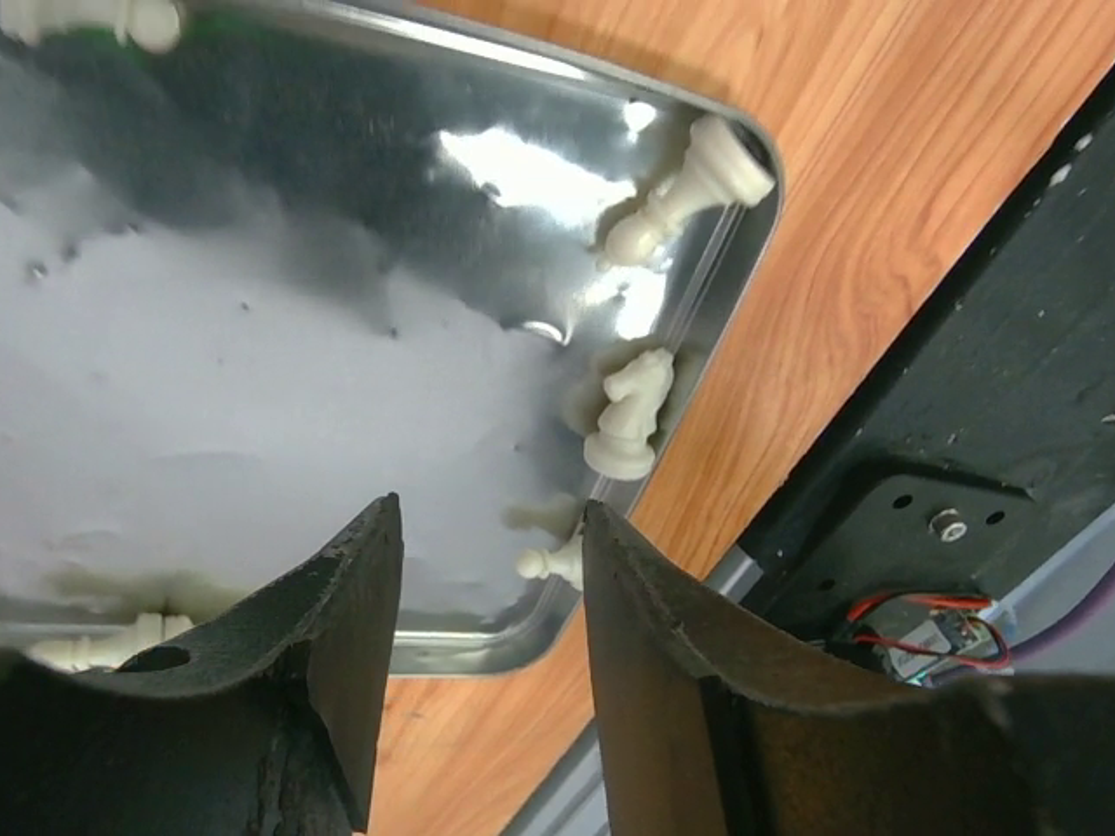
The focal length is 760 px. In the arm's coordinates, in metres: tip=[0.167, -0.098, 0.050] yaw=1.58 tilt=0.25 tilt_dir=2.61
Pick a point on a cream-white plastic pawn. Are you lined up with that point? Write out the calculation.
Cream-white plastic pawn: at (718, 178)
Where the gripper would land: (470, 387)
Offset right in the image ≈ 0.045 m
Offset up in the image ≈ 0.056 m
Image right, in the arm's axes = (cos(yaw), sin(yaw)) = (cos(1.58), sin(1.58)) = (-0.009, 1.000)
Image up, in the arm's axes = (-sin(yaw), cos(yaw)) = (-1.000, -0.009)
Move = offset right · image right + offset up · image up = 0.045 · (-0.009, 1.000) + 0.056 · (-1.000, -0.009) = (-0.056, 0.044) m
New position = tip + move = (0.167, -0.098) + (-0.056, 0.044) = (0.111, -0.054) m
Length of the move = √((-0.056)² + 0.044²) = 0.071 m
Lined up (within 0.02 m)? 0.071 ≥ 0.02, so no
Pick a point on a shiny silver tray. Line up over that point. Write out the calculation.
Shiny silver tray: at (185, 296)
Where the gripper would land: (470, 387)
Offset right in the image ≈ -0.060 m
Offset up in the image ≈ 0.029 m
Image right, in the arm's axes = (cos(yaw), sin(yaw)) = (cos(1.58), sin(1.58)) = (-0.009, 1.000)
Image up, in the arm's axes = (-sin(yaw), cos(yaw)) = (-1.000, -0.009)
Move = offset right · image right + offset up · image up = -0.060 · (-0.009, 1.000) + 0.029 · (-1.000, -0.009) = (-0.028, -0.060) m
New position = tip + move = (0.167, -0.098) + (-0.028, -0.060) = (0.139, -0.158) m
Length of the move = √((-0.028)² + (-0.060)²) = 0.066 m
Lined up already (within 0.02 m)? 0.066 ≥ 0.02, so no
